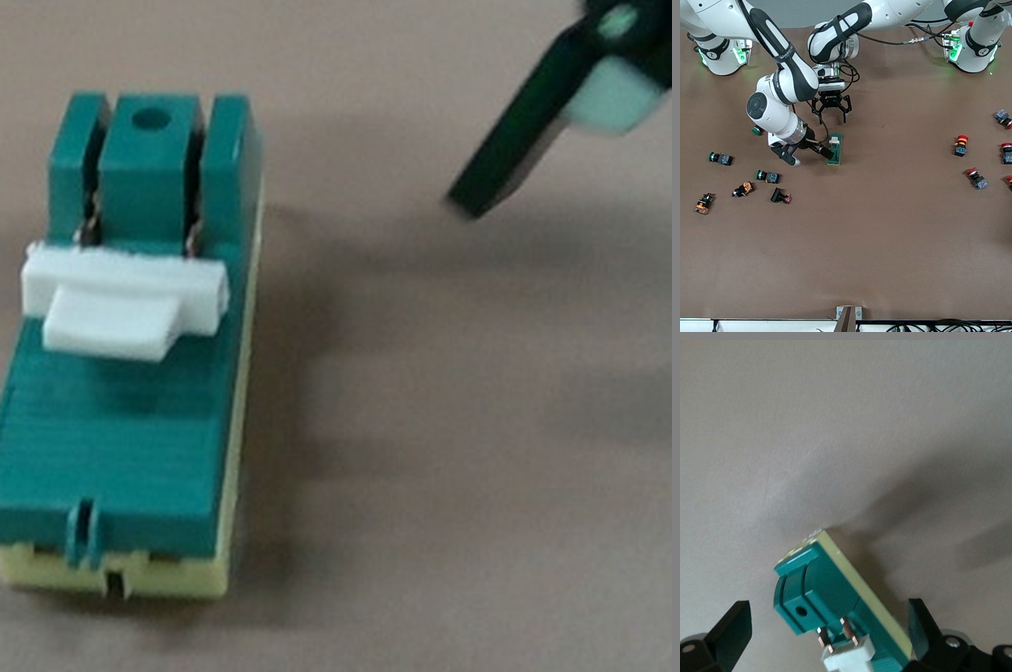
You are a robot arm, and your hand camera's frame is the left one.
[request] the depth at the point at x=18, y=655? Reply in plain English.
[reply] The distance from the camera to the point at x=18, y=655 is 17.7 centimetres.
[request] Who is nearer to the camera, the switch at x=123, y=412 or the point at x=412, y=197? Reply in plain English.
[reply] Of the switch at x=123, y=412 and the point at x=412, y=197, the shallower in depth is the switch at x=123, y=412.
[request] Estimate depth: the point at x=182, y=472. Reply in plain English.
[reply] The point at x=182, y=472 has a depth from the camera of 17.1 centimetres.
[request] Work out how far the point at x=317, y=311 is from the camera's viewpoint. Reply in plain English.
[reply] The picture puts the point at x=317, y=311 at a depth of 24.2 centimetres.
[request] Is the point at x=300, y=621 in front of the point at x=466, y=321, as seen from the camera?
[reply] yes
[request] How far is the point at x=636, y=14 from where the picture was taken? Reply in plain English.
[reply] Along the camera's viewing axis, the point at x=636, y=14 is 18.2 centimetres out.
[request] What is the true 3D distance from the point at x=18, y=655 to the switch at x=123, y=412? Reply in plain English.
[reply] The real-world distance between the point at x=18, y=655 and the switch at x=123, y=412 is approximately 4.9 centimetres.
